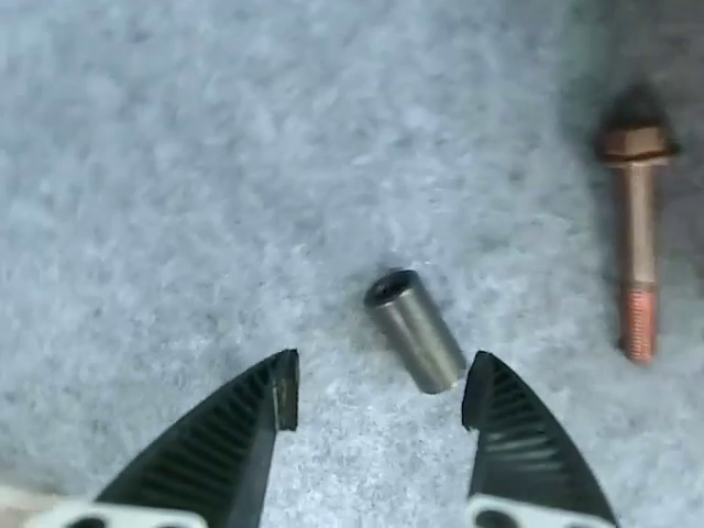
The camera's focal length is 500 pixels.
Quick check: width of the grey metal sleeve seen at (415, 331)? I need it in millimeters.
Looks like 17 mm.
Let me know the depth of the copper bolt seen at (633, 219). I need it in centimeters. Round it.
Maybe 15 cm.
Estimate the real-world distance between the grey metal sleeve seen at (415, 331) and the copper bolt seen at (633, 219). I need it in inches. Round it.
They're about 3 in apart.
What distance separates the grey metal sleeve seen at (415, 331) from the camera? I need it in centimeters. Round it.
Maybe 15 cm.
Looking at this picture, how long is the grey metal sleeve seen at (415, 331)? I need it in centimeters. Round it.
around 4 cm
